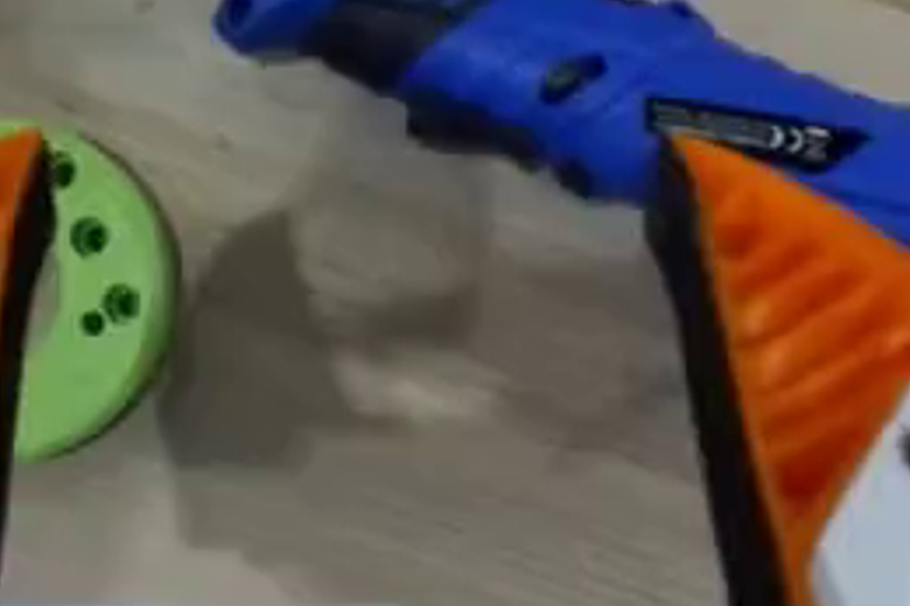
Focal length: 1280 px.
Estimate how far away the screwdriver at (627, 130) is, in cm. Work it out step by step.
Real span ≈ 5.0 cm
Edges: (605, 201), (669, 1)
Span in the image = √((669 - 605)² + (201 - 1)²) = 210 px
Distance = focal length × real span / span in the image = 1280 × 5.0 / 210 = 30.5 cm
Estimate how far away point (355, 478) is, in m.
0.322
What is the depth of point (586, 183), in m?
0.299
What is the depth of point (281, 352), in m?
0.329
